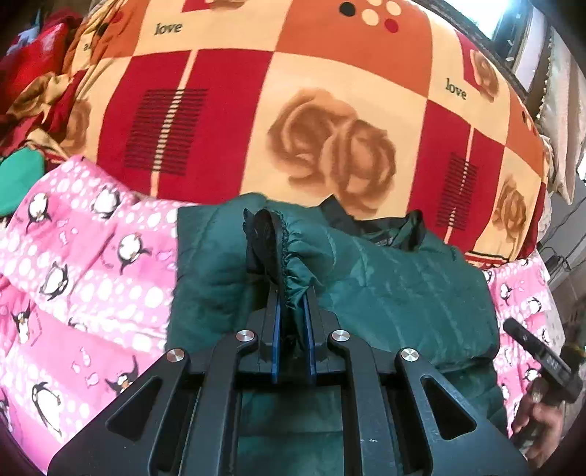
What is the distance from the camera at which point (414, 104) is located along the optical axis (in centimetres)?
27.9

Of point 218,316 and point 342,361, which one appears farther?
point 218,316

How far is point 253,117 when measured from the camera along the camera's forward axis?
0.924 feet

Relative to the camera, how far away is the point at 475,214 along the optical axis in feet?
1.176

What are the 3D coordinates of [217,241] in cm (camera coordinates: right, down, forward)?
(-6.5, 0.1, 19.4)

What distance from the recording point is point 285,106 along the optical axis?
0.277 metres

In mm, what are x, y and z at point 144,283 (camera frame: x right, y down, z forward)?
(-147, 44, 191)

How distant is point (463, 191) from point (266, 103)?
1.278 ft

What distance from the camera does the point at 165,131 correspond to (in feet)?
0.891

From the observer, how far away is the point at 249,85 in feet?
0.880

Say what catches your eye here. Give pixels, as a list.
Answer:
- dark green puffer jacket [403, 289]
- window [513, 22]
- pink penguin-print blanket [84, 278]

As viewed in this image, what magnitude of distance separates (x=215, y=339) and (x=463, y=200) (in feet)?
1.540

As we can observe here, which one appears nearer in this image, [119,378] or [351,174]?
[119,378]

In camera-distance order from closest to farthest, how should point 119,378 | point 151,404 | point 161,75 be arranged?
point 151,404 → point 119,378 → point 161,75

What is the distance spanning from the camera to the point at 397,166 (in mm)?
316

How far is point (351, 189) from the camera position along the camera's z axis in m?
0.320

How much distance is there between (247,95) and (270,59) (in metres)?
0.069

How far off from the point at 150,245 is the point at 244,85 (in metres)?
0.253
